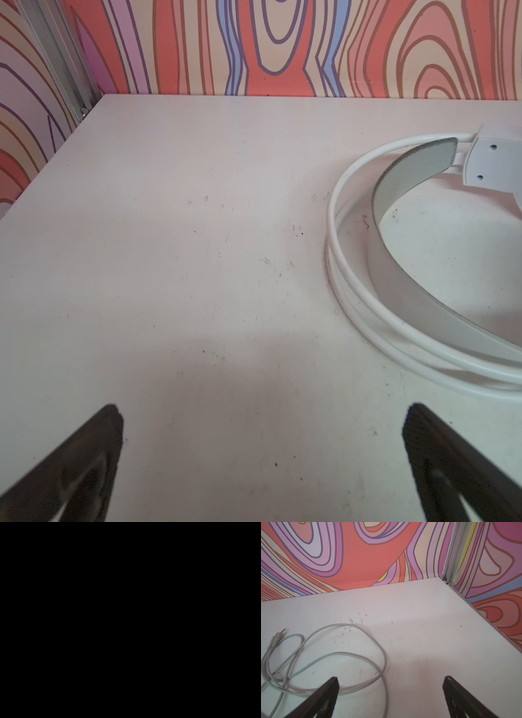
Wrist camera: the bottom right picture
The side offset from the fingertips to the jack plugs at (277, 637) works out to 24.9 cm left.
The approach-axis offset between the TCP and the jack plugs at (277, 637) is 14.0 cm.
